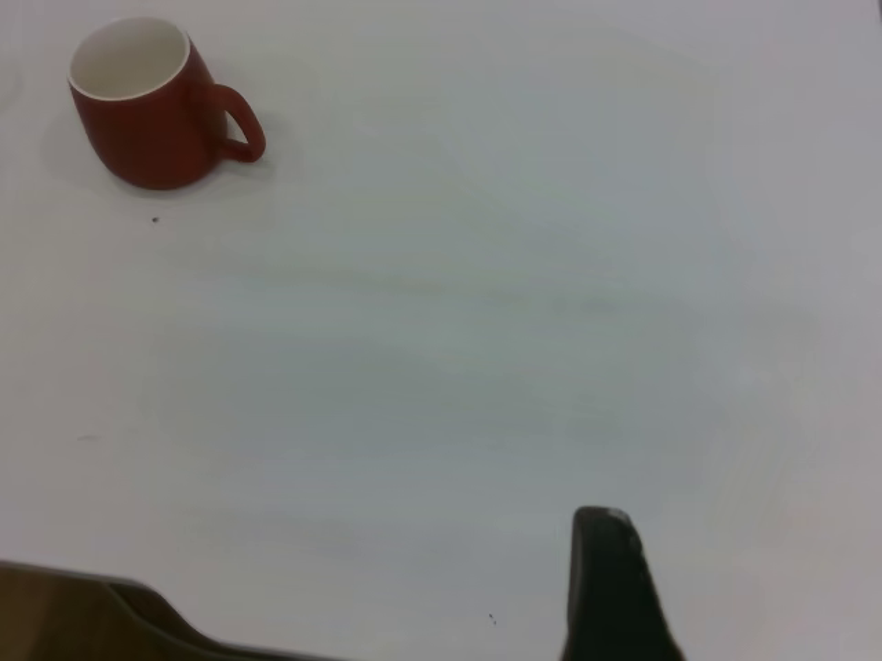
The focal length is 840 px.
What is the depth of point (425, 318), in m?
0.55
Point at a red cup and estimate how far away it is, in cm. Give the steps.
Pixel: (152, 106)
Opposite edges: (86, 128), (212, 80)
Size in the image = √((212 − 86)² + (128 − 80)²) = 135 px
True size ≈ 8.9 cm
Distance = focal length × true size ÷ size in the image = 840 × 8.9 ÷ 135 = 55.4 cm
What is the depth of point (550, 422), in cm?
50.7
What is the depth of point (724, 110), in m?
0.62
